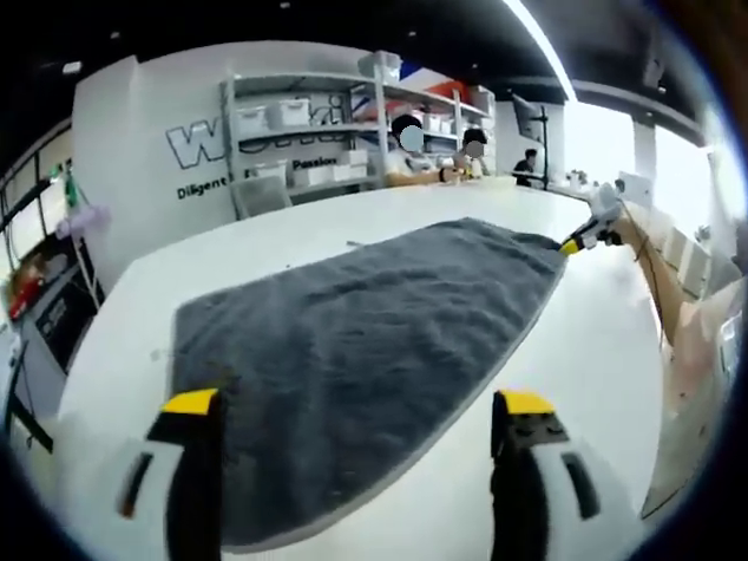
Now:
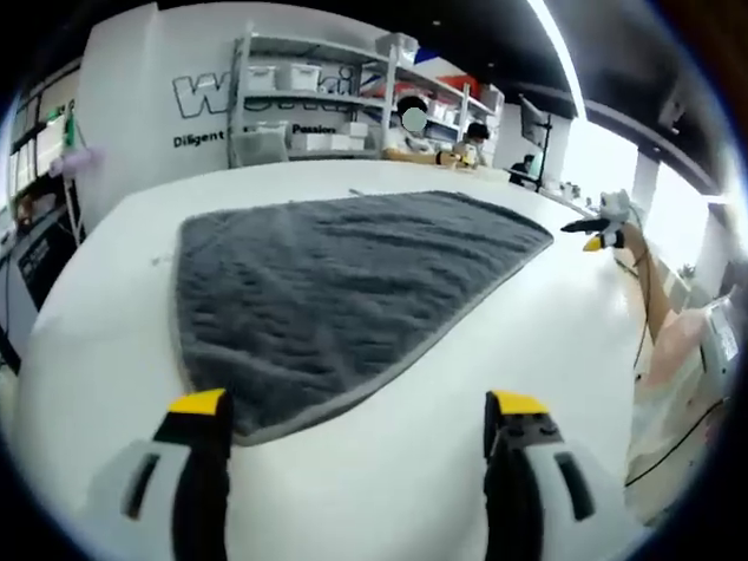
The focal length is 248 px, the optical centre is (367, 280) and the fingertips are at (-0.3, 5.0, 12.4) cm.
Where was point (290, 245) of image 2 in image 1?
[279, 333]
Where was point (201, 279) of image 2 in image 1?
[194, 384]
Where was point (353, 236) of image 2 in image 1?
[346, 314]
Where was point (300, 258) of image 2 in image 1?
[289, 350]
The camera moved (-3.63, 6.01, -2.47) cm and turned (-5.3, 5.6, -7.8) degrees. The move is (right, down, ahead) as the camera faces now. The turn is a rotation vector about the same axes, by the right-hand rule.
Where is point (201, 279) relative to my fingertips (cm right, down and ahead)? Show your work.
In image 1: (194, 384)
Lens distortion: too large to triangulate
Depth ≈ 19.5 cm
Right of the camera ≈ -15.6 cm
Down from the camera ≈ -0.1 cm
Offset = (right, down, depth) − fingertips = (-15.6, -0.1, 19.5) − (-0.3, 5.0, 12.4) = (-15.3, -5.1, 7.1) cm
If I closed now, would that point be between the fingertips? no
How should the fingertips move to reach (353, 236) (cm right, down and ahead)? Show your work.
In image 1: (346, 314)
Lens distortion: small
Corrected for the turn = (346, 314) rotated by (5.3, -5.6, 7.8) degrees = (319, 286)
Shift in y = 286 − 236 = 50 px
Pixels from centre = 286 − 280 = 6 px
Depth = (focal length × move down − pixels from centre × move ahead) ÷ shift = (248 × 6.01 − 6 × (-2.47)) ÷ 50 = (1490.48 − (-14.82)) ÷ 50 = 1505.3 ÷ 50 = 30.1 cm
Right of the camera = (x − centre x) × depth ÷ focal length = (353 − 367) × 30.1 ÷ 248 = -1.7 cm
Down from the camera = (y − centre y) × depth ÷ focal length = (236 − 280) × 30.1 ÷ 248 = -5.3 cm
Offset = (right, down, depth) − fingertips = (-1.7, -5.3, 30.1) − (-0.3, 5.0, 12.4) = (-1.4, -10.3, 17.7) cm
If I closed now, would that point be between the fingertips? no
